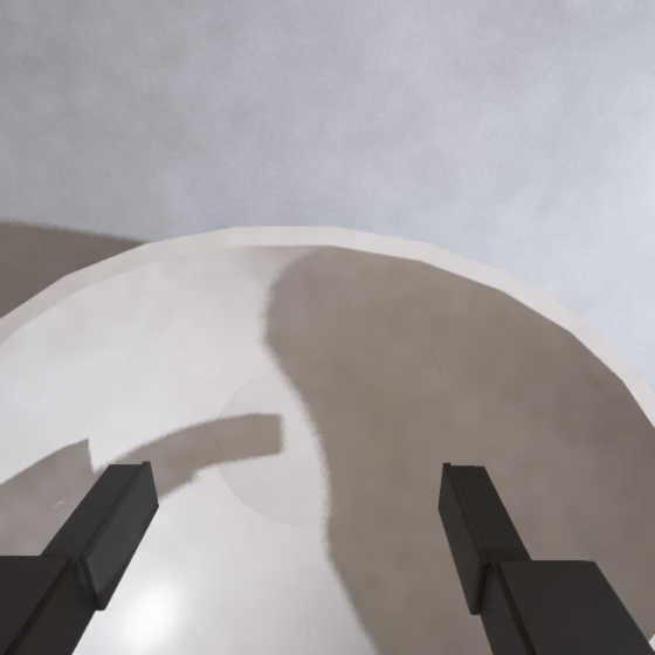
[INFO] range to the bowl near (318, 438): 14.6cm
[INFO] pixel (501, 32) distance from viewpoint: 10.6cm
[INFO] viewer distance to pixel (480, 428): 13.1cm
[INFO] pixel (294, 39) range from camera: 10.7cm
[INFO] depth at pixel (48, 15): 10.6cm
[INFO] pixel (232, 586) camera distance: 15.5cm
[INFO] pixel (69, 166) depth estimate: 11.9cm
